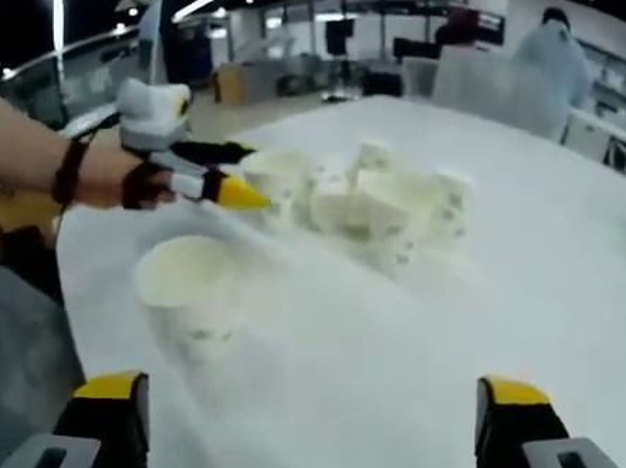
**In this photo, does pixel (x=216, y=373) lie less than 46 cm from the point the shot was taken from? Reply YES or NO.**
YES

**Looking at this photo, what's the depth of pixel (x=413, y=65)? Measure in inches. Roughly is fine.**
About 69 in from the camera.

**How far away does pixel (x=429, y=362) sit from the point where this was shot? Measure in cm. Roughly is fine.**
21 cm or so.

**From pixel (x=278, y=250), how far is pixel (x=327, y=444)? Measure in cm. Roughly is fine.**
That's roughly 21 cm.

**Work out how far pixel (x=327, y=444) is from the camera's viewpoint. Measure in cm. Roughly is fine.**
It's about 16 cm away.

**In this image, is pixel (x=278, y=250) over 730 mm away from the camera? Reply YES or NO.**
NO

